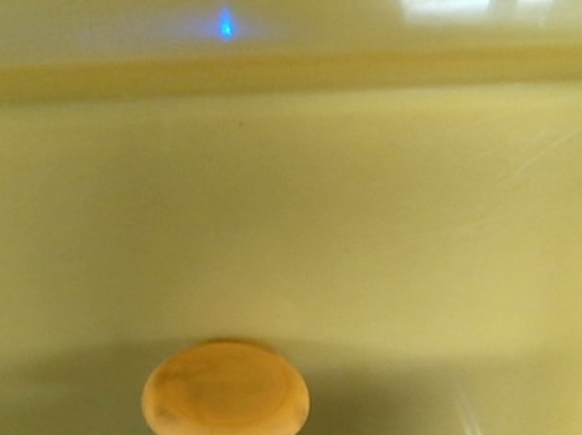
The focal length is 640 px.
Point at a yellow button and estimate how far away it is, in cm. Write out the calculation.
Position in the image: (225, 399)
Edge pixels: (154, 431), (297, 371)
Span in the image = √((297 - 154)² + (431 - 371)²) = 155 px
Physical span ≈ 3.7 cm
Distance from the camera = focal length × physical span / span in the image = 640 × 3.7 / 155 = 15.3 cm
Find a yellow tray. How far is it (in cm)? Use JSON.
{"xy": [488, 185], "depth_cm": 14.7}
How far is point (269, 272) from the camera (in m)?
0.157
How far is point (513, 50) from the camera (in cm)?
11.8
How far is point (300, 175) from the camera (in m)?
0.146
